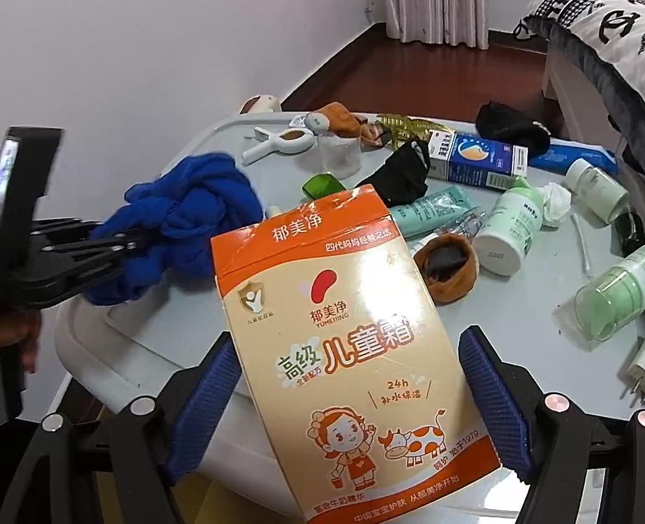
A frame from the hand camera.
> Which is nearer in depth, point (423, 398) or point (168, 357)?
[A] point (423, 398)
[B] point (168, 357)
[A]
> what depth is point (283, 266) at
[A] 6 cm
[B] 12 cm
[B]
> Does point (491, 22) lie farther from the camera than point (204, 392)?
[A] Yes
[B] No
[A]
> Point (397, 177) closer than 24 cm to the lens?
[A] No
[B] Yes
[A]
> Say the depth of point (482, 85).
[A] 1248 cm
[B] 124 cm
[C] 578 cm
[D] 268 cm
[B]
